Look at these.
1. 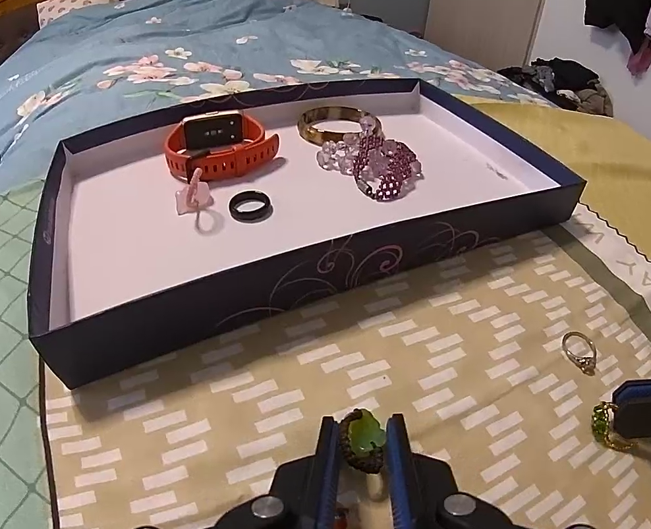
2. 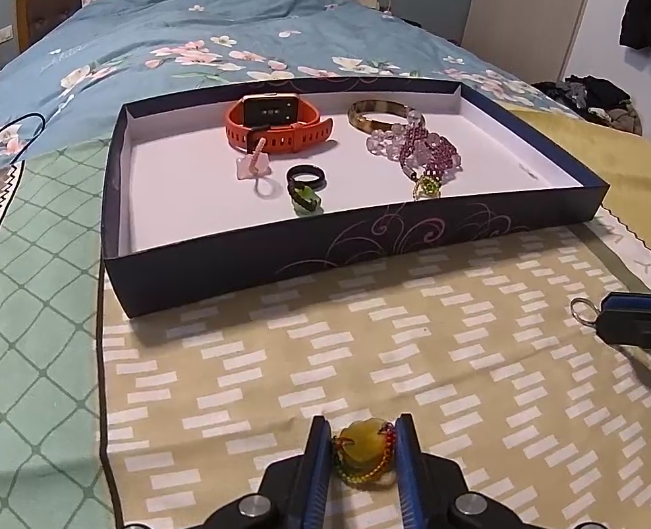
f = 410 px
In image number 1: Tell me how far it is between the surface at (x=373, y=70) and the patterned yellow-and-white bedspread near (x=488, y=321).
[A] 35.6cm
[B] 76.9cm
[B] 76.9cm
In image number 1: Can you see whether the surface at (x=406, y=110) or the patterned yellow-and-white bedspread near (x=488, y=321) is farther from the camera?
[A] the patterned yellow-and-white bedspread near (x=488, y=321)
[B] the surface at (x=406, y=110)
[B] the surface at (x=406, y=110)
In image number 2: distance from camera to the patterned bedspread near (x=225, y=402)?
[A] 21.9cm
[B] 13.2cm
[B] 13.2cm
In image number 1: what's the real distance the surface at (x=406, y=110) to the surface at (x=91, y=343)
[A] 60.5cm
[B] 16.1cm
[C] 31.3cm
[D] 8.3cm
[C] 31.3cm
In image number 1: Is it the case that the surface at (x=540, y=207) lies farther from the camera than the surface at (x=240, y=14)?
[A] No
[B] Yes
[A] No
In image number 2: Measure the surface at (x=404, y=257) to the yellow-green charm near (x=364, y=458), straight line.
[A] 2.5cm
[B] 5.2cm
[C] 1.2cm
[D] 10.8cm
[D] 10.8cm
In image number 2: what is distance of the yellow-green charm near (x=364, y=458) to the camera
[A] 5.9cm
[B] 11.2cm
[B] 11.2cm
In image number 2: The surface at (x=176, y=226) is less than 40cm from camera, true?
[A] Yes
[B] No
[A] Yes
